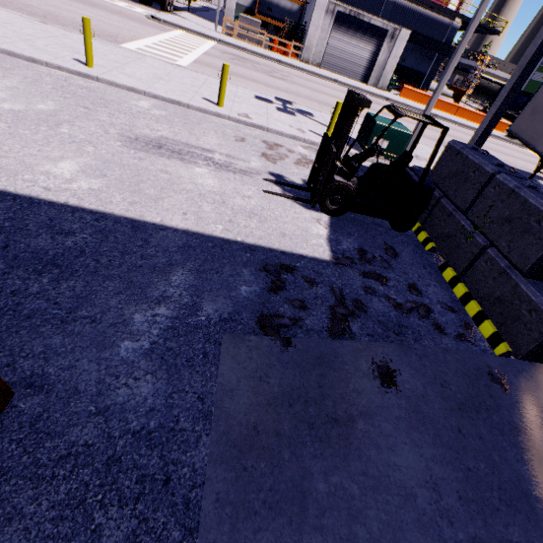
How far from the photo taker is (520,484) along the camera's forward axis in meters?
2.71

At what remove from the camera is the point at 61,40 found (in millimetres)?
11435

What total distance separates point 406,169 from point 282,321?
5.11m

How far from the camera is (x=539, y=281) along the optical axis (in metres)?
5.03

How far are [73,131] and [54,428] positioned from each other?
6238mm

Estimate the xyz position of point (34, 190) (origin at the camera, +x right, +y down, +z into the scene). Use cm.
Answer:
(-347, -117, 480)

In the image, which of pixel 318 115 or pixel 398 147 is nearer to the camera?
pixel 398 147

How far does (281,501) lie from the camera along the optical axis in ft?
7.88

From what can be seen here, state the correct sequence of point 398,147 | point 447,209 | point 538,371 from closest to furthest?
point 538,371, point 447,209, point 398,147

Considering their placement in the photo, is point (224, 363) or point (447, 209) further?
point (447, 209)

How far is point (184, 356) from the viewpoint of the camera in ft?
10.8

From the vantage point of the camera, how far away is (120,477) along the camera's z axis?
2.35 m

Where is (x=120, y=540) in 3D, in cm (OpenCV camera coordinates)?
(-102, 182, 207)

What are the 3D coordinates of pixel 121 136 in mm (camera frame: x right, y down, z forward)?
(-3241, -2904, 7101)

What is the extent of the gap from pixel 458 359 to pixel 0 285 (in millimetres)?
5270

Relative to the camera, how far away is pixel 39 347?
2978mm

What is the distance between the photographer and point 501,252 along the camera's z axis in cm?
541

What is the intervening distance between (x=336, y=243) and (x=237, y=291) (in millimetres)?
2558

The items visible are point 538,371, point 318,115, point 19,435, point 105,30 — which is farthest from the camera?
point 105,30

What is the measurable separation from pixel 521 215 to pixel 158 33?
78.9 ft

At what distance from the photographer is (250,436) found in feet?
9.09

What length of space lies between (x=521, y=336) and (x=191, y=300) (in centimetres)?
494

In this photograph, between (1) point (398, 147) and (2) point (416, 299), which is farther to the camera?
(1) point (398, 147)
